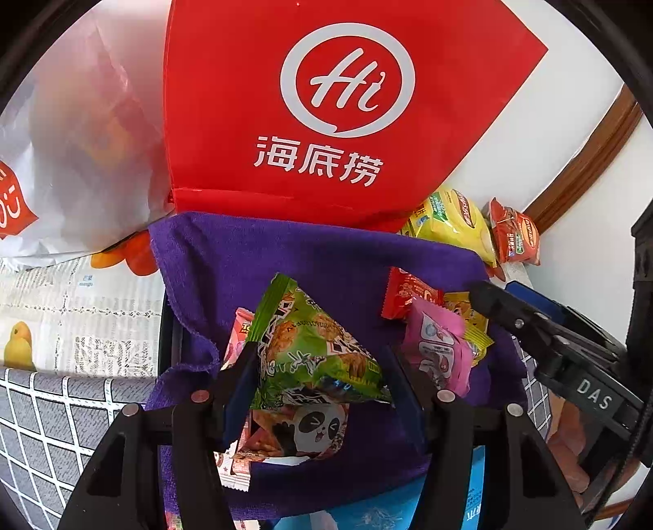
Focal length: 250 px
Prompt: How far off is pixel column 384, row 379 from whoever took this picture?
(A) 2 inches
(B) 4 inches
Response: B

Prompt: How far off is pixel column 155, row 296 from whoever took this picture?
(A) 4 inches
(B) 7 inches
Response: B

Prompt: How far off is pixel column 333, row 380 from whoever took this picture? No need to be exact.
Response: 4 inches

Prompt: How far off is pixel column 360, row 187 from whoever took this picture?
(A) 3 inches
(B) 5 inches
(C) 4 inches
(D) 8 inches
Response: D

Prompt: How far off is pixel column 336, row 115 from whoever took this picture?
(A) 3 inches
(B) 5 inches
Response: B

